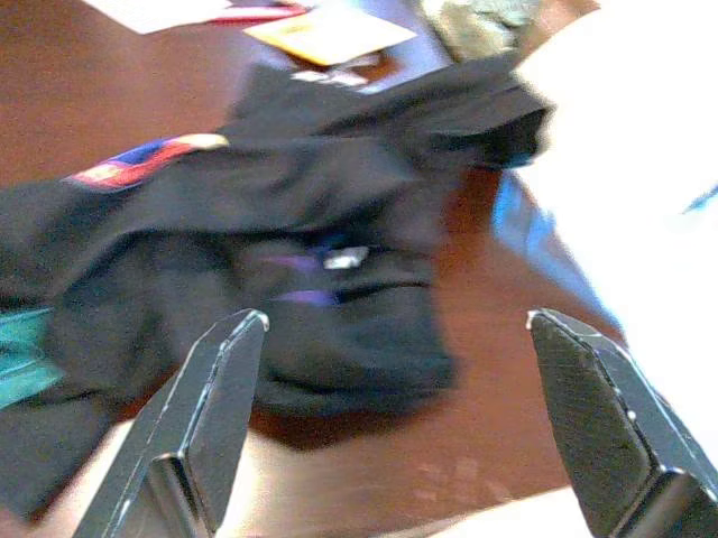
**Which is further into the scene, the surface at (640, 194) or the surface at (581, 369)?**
the surface at (640, 194)

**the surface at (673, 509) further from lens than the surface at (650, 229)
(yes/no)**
no

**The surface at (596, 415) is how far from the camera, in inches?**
3.1 inches

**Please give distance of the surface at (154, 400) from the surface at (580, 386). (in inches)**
3.0 inches

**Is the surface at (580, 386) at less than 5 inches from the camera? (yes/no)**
yes

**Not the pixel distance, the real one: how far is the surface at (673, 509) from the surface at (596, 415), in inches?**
0.7 inches

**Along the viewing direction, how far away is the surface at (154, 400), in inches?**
3.0 inches

